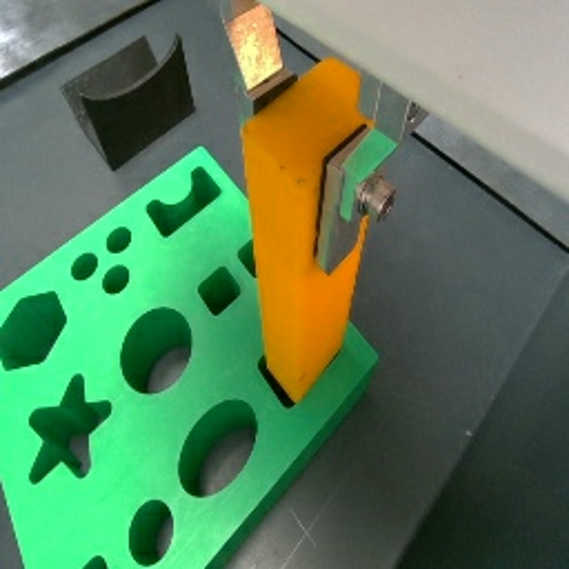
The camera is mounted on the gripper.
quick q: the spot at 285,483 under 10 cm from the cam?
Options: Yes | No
No
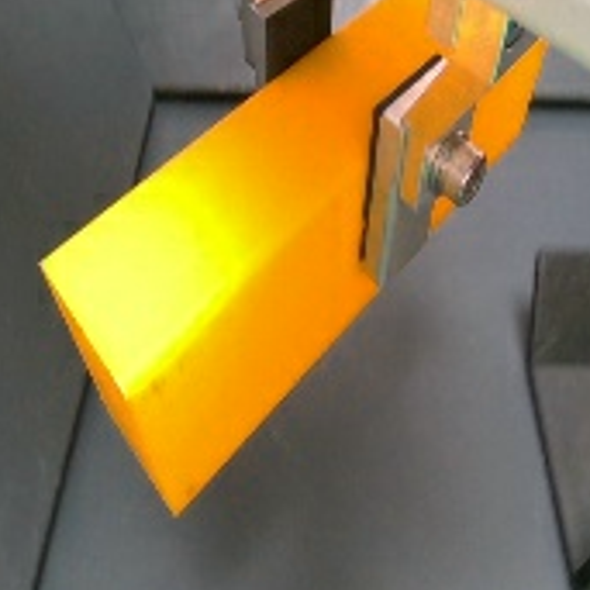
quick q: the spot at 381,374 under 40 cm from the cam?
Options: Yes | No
Yes
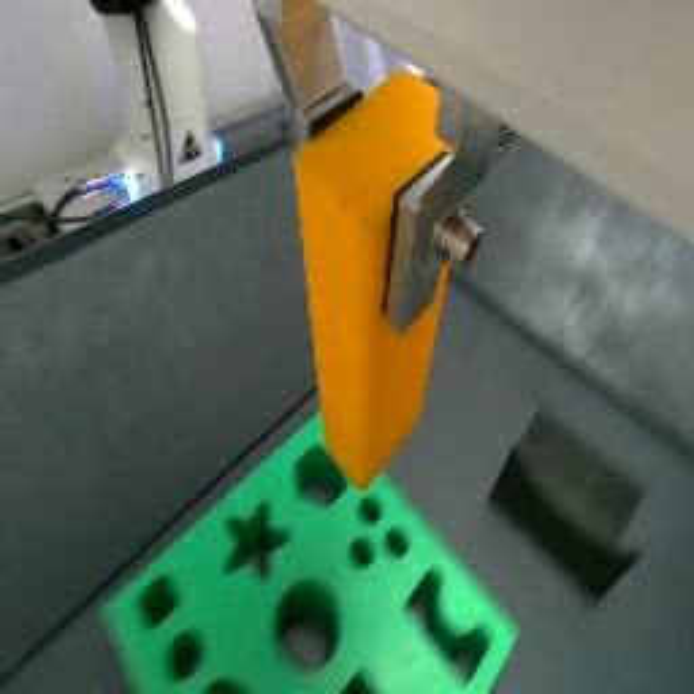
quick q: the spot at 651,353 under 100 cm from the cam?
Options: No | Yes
Yes
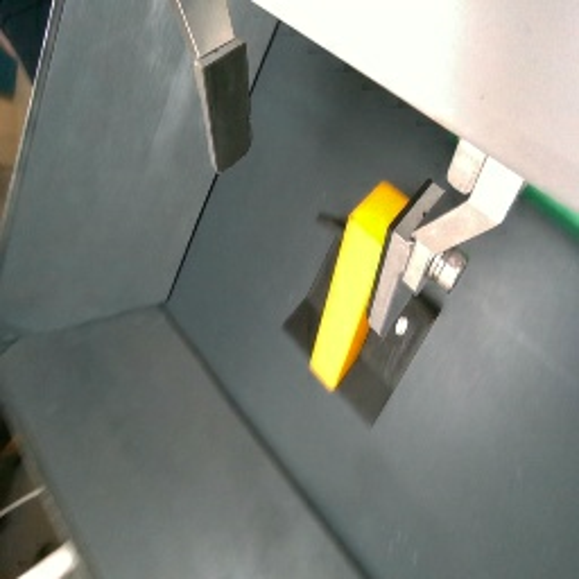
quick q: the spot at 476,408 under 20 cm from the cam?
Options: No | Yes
No
